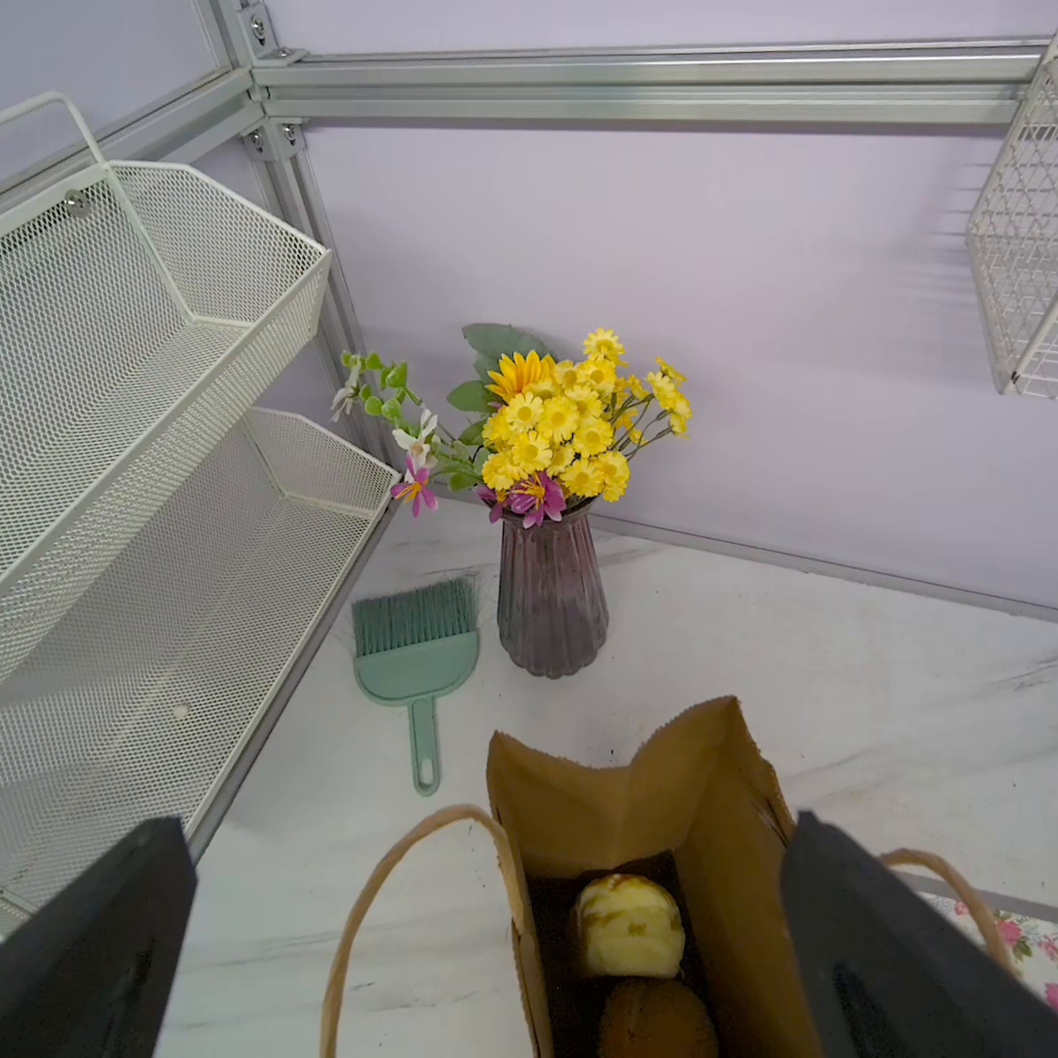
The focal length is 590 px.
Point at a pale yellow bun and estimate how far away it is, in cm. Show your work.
Pixel: (630, 925)
Edges: (569, 924), (682, 928)
Size in the image = √((682 - 569)² + (928 - 924)²) = 113 px
True size ≈ 6.7 cm
Distance from the camera = focal length · true size / size in the image = 590 · 6.7 / 113 = 35.0 cm
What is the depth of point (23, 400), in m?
0.330
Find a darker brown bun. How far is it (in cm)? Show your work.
Pixel: (659, 1020)
Edges: (601, 1018), (708, 1018)
Size in the image = 708 - 601 = 107 px
True size ≈ 6.1 cm
Distance from the camera = focal length · true size / size in the image = 590 · 6.1 / 107 = 33.6 cm
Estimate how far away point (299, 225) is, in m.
0.527
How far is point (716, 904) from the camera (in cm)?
32.8
